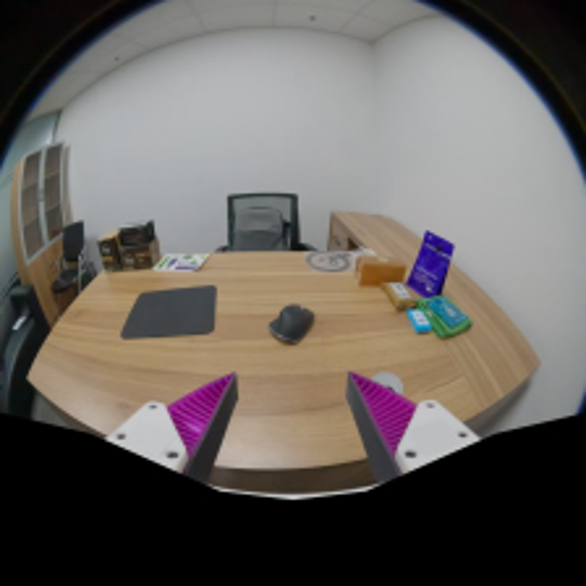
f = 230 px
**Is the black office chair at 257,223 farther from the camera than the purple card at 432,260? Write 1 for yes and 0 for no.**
1

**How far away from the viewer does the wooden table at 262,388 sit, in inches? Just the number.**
14.9

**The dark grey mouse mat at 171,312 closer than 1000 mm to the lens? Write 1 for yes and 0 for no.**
1

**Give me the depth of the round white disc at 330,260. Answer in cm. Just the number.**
83.8

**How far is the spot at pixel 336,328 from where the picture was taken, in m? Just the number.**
0.524

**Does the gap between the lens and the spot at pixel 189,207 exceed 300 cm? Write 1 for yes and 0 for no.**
0

